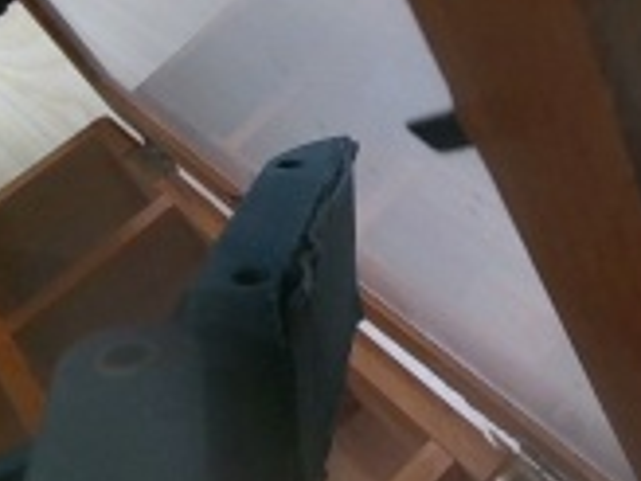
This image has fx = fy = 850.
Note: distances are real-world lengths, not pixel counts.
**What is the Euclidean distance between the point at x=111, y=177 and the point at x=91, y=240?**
Straight line: 25 mm.

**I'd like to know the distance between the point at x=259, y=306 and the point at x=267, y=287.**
They're about 2 mm apart.

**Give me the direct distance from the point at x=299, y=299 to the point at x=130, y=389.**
The distance is about 17 mm.

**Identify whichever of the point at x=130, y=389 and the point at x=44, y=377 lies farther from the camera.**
The more distant is the point at x=44, y=377.

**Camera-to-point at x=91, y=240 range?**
Somewhere near 278 mm.

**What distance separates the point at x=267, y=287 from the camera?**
Around 76 mm.

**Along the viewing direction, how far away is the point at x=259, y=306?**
Roughly 75 mm from the viewpoint.

